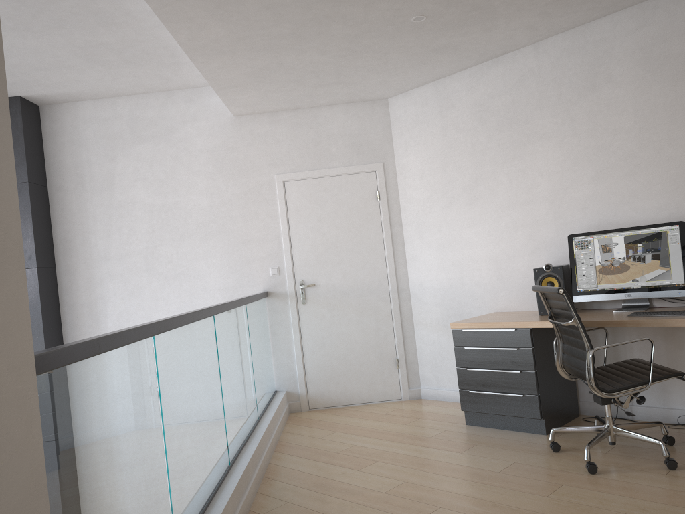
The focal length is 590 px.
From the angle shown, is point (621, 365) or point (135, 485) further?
point (621, 365)

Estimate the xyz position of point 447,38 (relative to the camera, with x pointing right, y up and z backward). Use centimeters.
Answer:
(72, 148, -403)

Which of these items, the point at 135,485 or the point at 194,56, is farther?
the point at 194,56

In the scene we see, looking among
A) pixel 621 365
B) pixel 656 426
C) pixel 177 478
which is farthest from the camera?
pixel 656 426

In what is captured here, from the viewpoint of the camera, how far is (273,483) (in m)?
3.53

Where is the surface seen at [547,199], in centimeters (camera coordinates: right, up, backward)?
(150, 42, -433)

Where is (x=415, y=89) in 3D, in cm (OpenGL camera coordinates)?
(63, 144, -511)

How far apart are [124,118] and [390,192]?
250 cm

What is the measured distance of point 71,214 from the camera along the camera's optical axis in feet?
17.6

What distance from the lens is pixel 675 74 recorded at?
12.1 feet

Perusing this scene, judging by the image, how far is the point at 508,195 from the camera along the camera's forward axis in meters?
4.55

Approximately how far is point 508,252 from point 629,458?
1.76m

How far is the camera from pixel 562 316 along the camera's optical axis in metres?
3.41

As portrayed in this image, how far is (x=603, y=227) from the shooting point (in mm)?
4054

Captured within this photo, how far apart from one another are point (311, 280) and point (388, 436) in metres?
1.64

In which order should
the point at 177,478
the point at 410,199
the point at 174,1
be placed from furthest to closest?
1. the point at 410,199
2. the point at 174,1
3. the point at 177,478

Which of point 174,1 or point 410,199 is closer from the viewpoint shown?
point 174,1

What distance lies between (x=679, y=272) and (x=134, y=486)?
3.27m

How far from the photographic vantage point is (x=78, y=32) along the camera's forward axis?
3987mm

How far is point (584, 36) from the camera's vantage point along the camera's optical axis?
4060 millimetres

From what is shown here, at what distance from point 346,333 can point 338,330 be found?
0.26 feet

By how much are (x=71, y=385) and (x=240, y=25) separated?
252 centimetres

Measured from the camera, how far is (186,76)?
16.6 feet
